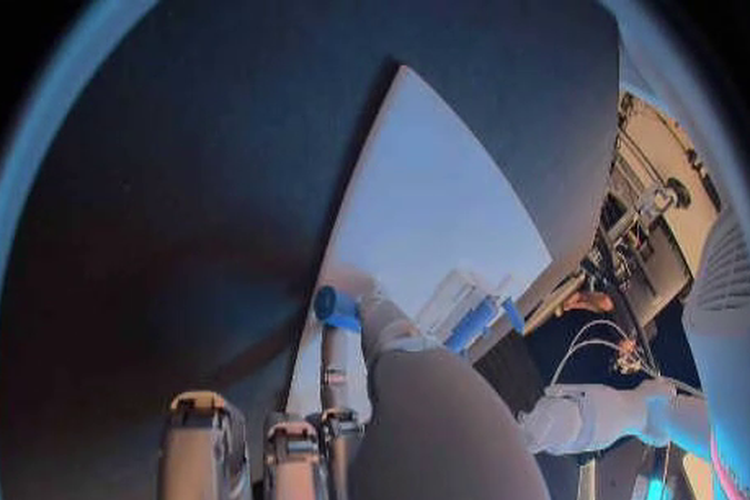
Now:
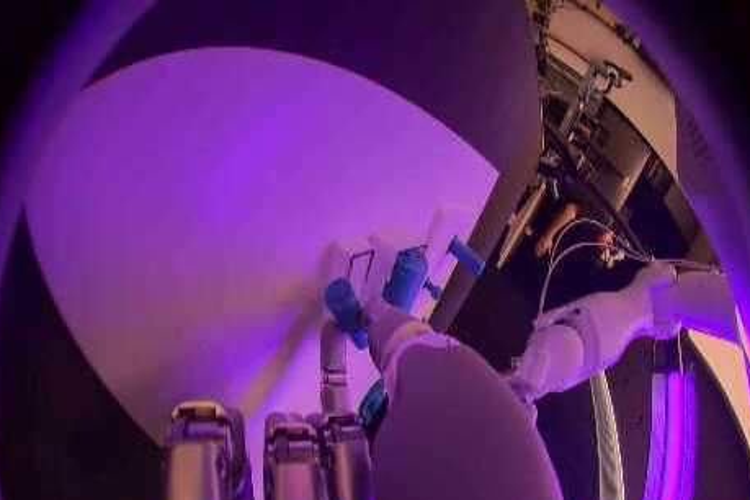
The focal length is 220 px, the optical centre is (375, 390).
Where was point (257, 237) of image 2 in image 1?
[437, 246]
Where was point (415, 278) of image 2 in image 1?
[490, 316]
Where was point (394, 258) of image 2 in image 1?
[483, 298]
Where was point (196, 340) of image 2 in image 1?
[379, 281]
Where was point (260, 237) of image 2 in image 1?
[438, 247]
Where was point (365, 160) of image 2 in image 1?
[493, 233]
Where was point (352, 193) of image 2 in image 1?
[479, 247]
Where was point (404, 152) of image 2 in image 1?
[510, 235]
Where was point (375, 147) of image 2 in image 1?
[500, 228]
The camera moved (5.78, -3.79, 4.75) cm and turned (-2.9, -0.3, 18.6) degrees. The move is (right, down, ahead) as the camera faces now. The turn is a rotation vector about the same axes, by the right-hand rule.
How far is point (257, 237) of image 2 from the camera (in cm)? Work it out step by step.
In image 1: (437, 246)
Lens distortion: too large to triangulate
Depth by eye ≈ 6.9 cm
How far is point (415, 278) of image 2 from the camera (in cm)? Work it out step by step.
In image 1: (490, 316)
Lens distortion: too large to triangulate
Depth by eye ≈ 13.3 cm
